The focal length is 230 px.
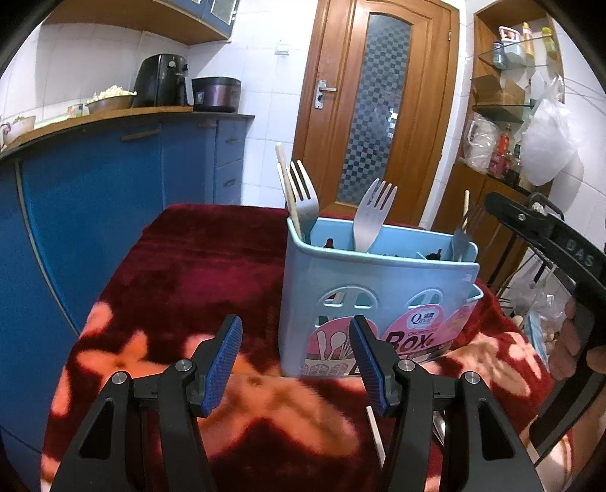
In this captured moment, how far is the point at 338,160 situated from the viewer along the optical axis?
125.0cm

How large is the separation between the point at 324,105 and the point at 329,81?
0.493ft

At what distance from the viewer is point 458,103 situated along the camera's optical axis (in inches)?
35.41

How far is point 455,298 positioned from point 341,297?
0.099m

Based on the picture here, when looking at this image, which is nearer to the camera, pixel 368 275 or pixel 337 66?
pixel 368 275

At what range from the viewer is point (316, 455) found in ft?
0.372

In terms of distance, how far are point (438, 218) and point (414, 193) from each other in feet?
0.723

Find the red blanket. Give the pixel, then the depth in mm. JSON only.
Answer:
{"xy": [212, 273], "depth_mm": 256}

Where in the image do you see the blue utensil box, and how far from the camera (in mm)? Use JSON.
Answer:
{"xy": [375, 288], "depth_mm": 135}

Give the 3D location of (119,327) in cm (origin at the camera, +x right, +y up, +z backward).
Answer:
(-17.4, -6.7, -17.3)

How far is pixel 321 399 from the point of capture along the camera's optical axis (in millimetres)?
153

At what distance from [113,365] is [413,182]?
4.866ft

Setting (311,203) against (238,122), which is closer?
(311,203)

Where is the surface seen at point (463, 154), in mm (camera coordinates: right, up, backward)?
(869, 550, -915)

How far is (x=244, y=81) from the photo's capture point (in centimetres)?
104.2

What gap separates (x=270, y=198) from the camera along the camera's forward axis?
56.61 inches

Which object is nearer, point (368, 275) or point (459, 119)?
point (368, 275)

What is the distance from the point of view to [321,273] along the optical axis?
5.10 inches

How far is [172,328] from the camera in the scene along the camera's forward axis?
19.4 centimetres
